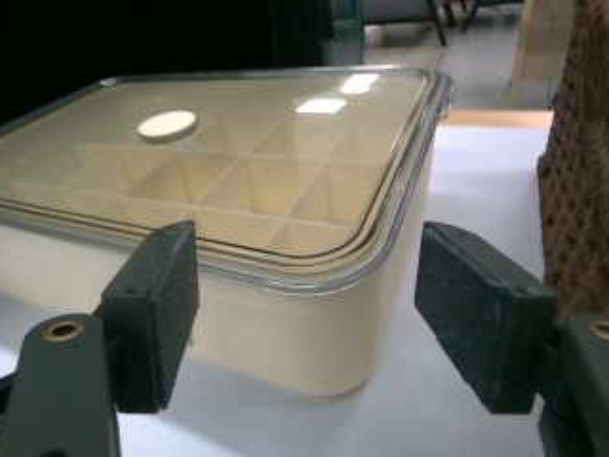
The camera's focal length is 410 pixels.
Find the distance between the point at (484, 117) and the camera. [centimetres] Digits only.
41.6
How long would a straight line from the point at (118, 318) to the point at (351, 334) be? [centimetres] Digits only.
10.3
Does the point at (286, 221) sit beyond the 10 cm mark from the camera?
yes
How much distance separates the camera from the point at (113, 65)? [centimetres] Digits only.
117.5
